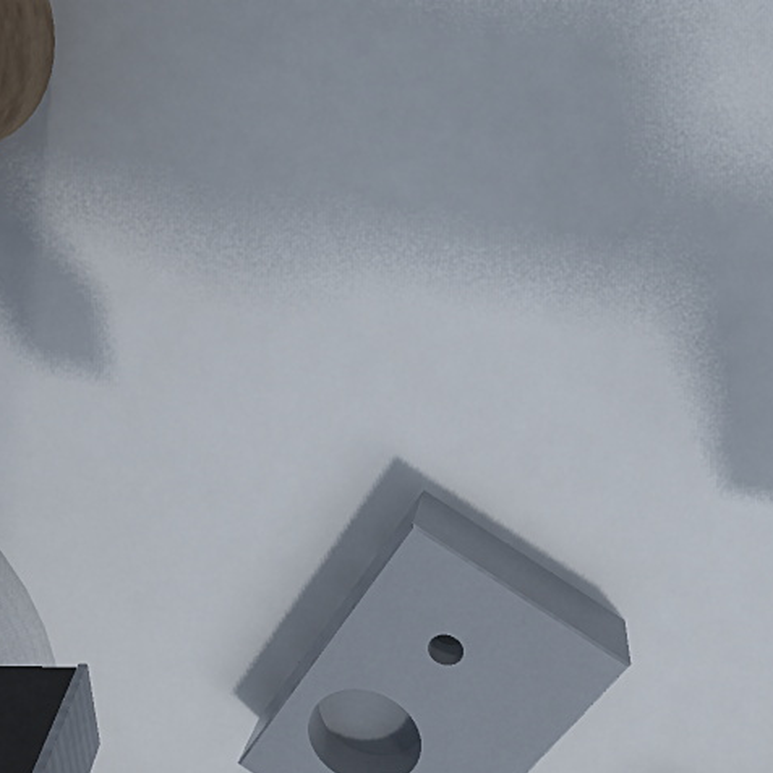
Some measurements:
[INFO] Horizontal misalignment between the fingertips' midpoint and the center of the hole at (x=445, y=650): 21 mm
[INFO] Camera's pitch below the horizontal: 69°
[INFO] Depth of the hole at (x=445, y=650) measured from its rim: 6 mm
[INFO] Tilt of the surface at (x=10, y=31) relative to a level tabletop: 76°
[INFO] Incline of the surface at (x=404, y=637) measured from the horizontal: 0°
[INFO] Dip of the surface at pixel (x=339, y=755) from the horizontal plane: 90°
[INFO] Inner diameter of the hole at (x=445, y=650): 6 mm
